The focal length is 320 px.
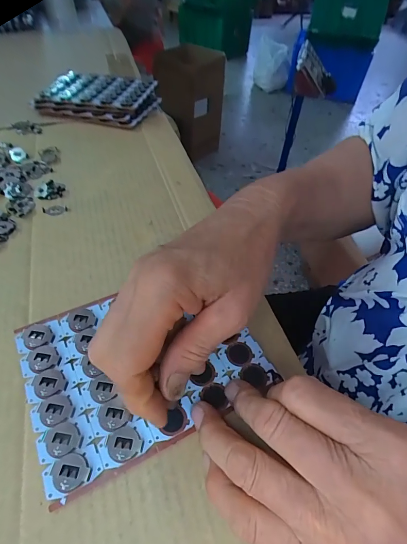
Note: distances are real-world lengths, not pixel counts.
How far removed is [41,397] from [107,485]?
6.5 cm

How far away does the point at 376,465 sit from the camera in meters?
0.126

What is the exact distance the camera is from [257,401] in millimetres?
173

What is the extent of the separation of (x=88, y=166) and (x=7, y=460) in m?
0.308

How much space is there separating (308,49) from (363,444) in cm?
142.9

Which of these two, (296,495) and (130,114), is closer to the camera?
(296,495)

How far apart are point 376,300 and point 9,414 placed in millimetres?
268

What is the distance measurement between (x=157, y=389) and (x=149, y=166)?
28.2 centimetres

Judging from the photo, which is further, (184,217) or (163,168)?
(163,168)

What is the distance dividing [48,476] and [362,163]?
333 mm

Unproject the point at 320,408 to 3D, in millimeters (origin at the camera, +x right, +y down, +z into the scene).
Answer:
(54, 62, 146)

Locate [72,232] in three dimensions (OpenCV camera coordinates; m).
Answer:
(-0.123, -0.038, 0.303)

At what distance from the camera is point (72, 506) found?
167 mm

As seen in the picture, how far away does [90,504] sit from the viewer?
0.553 feet

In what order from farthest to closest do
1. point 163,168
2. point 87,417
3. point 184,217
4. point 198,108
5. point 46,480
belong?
point 198,108 > point 163,168 > point 184,217 > point 87,417 > point 46,480

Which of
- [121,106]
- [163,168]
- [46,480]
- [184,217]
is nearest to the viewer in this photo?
[46,480]

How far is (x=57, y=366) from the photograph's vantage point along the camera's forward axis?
0.687 ft

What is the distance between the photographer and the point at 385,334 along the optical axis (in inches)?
9.21

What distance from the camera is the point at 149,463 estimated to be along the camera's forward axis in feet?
0.592

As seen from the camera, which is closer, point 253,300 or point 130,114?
point 253,300

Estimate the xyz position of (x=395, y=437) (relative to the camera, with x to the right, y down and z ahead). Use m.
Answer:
(0.077, 0.066, 0.129)

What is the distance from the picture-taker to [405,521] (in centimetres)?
11.7

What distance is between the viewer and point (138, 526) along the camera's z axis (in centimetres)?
16.3
